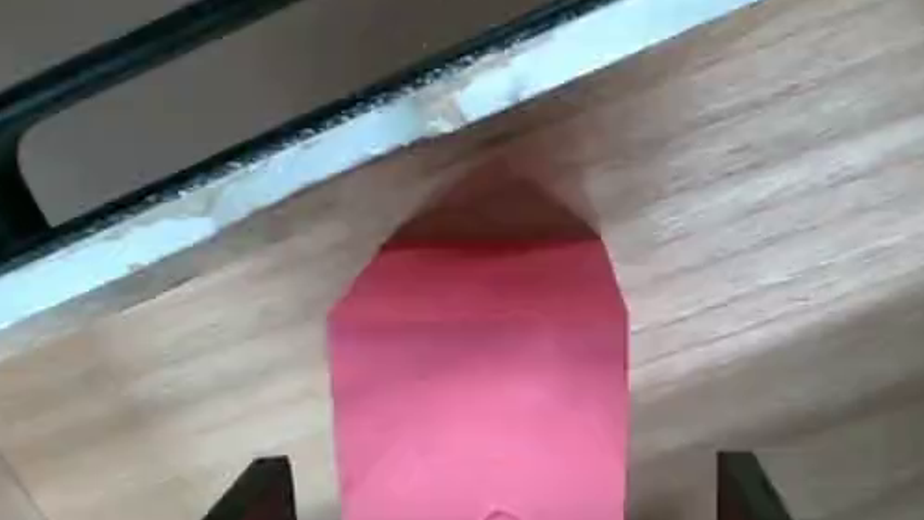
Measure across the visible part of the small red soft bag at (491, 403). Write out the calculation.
Real span ~ 5.7 cm
Endpoints: (334, 403), (628, 403)
Apparent span = 628 - 334 = 294 px
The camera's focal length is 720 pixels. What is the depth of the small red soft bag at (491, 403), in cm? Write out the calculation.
Depth = focal length * real span / apparent span = 720 * 5.7 / 294 = 14.0 cm
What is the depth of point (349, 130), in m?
0.129
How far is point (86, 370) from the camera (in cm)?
20.4
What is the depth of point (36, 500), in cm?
21.4
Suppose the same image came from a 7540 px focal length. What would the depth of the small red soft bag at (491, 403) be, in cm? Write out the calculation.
Depth = focal length * real span / apparent span = 7540 * 5.7 / 294 = 146.2 cm
